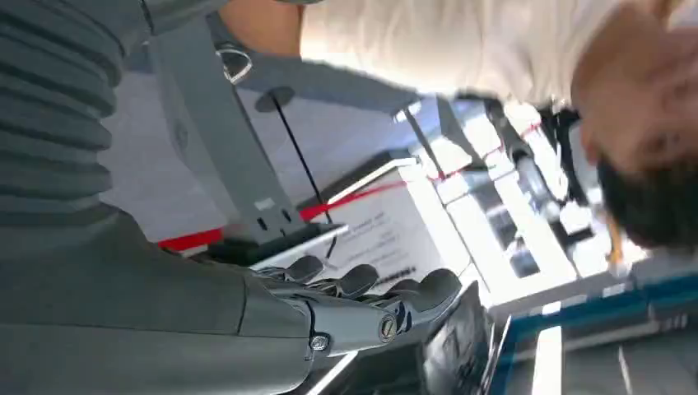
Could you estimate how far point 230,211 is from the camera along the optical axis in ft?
3.623

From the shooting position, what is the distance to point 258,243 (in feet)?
3.487

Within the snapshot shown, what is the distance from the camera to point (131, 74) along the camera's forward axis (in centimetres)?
163.8

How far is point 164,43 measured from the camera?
1.224 metres

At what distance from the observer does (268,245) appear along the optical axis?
1.075 metres
